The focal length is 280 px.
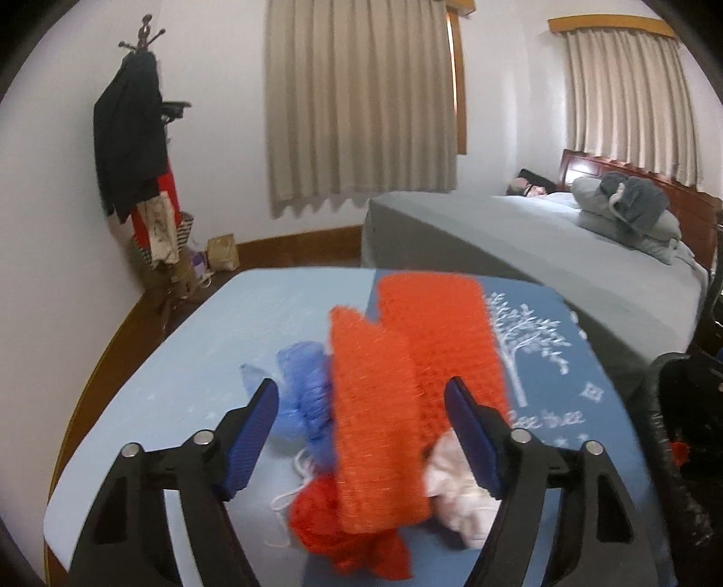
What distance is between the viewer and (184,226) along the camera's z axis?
127.0 cm

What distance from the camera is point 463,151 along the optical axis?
2.123 metres

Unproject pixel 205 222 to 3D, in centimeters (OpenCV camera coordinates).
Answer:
(-117.1, -64.2, 177.6)

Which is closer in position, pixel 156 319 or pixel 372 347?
pixel 372 347

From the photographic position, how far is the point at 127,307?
1.087m

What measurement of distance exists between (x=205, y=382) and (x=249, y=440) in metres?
0.227

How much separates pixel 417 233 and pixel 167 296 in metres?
1.321

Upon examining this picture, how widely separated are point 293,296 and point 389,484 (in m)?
0.336

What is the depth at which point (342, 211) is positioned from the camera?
2081 millimetres

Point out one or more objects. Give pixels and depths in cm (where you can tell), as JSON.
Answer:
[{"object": "coat rack", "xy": [136, 149]}, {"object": "blue plastic bag", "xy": [307, 398], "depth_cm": 16.3}, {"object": "red plastic bag", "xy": [335, 533], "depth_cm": 11.1}, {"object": "blue-covered table", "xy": [253, 316], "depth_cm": 36.8}]

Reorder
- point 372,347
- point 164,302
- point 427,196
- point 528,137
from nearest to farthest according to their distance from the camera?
1. point 372,347
2. point 164,302
3. point 427,196
4. point 528,137

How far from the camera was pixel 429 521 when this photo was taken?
5.43 inches

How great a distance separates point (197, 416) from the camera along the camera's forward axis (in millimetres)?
216

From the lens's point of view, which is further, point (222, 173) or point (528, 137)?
point (528, 137)

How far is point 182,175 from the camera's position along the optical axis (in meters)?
1.534

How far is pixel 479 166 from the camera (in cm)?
224.6

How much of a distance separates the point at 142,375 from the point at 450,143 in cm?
247.6

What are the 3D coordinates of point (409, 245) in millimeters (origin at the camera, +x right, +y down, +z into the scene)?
(227, -297, 1278)
